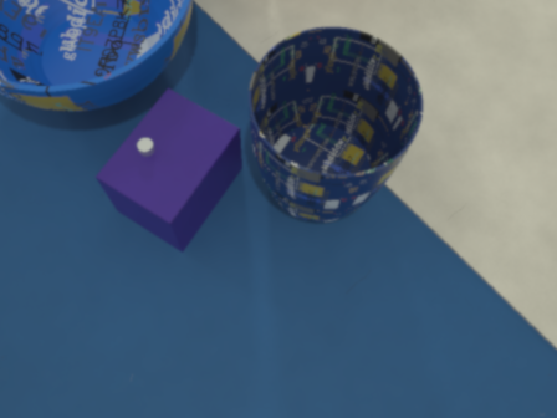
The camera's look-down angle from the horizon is 69 degrees.
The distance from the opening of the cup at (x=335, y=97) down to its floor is 0.086 meters.
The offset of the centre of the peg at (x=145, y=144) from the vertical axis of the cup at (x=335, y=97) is 0.099 meters.
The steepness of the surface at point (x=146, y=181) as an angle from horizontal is 0 degrees.
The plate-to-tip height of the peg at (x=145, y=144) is 0.006 meters.
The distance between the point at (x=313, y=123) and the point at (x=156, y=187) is 0.118 meters.
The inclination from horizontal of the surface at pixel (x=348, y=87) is 84 degrees.
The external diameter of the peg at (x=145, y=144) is 0.008 meters.
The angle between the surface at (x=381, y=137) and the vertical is 9 degrees.
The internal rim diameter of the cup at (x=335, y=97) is 0.083 meters.
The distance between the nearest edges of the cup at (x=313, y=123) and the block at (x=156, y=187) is 0.007 meters.
